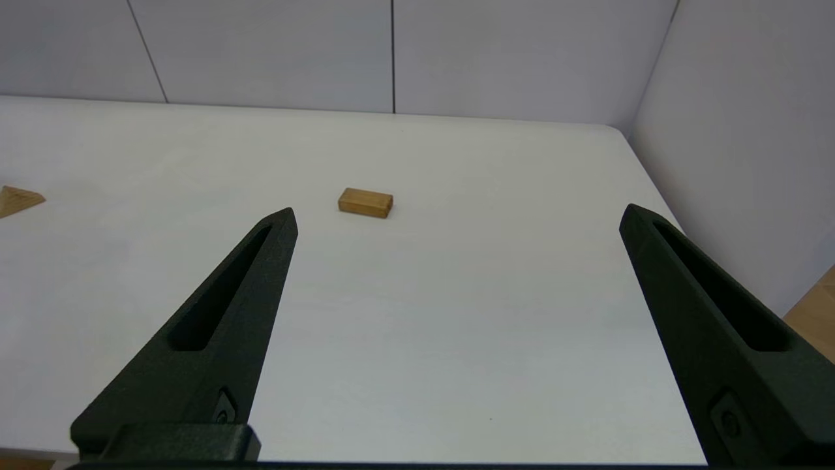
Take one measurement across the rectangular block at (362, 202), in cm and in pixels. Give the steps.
Physical size ≈ 6.3 cm
Endpoints: (338, 198), (391, 207)
Apparent size = √((391 - 338)² + (207 - 198)²) = 54 px
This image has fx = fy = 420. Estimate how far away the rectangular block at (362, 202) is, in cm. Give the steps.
Distance = focal length × physical size / apparent size = 420 × 6.3 / 54 = 49.0 cm
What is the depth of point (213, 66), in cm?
65.1
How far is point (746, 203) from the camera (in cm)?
41.9
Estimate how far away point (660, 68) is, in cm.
58.8
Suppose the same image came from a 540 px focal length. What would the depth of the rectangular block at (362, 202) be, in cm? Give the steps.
Distance = focal length × physical size / apparent size = 540 × 6.3 / 54 = 63.0 cm
